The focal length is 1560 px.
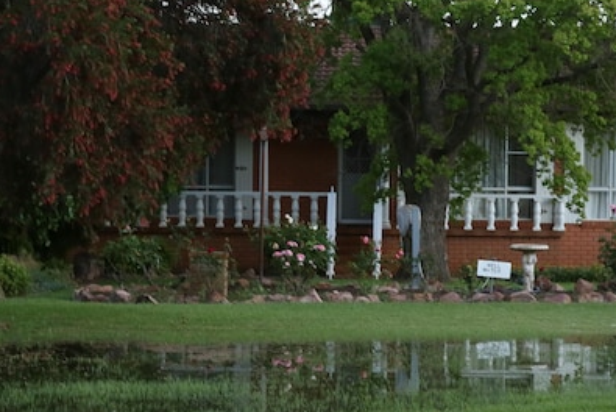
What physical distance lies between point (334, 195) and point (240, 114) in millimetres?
11454

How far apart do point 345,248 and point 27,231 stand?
6323 millimetres

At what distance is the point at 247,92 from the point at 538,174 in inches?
478

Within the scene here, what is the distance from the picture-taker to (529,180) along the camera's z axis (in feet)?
104

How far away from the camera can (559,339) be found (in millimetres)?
17096

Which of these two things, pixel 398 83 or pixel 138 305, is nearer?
pixel 138 305

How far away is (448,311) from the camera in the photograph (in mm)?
20545

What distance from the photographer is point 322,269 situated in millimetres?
26190

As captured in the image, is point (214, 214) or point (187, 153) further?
point (214, 214)

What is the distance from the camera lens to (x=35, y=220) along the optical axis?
87.5 ft

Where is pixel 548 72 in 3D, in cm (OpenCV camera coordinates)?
(378, -210, 2452)

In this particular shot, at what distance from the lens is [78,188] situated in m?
14.4

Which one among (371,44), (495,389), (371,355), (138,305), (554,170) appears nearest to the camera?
(495,389)

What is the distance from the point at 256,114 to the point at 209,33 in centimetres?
120

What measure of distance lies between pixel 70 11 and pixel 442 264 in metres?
14.4

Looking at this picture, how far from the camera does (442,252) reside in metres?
26.8

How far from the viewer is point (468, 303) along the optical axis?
22.2 metres

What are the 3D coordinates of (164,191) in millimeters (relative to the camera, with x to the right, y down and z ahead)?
(-1975, -201, 21570)

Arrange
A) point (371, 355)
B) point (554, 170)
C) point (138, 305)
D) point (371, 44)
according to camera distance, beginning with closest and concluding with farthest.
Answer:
point (371, 355), point (138, 305), point (371, 44), point (554, 170)

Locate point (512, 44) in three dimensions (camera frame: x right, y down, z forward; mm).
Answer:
(3099, -2446, 23638)

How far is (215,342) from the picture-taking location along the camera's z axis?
1659 centimetres

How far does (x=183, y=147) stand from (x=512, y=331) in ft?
14.3

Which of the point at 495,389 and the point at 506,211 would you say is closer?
the point at 495,389
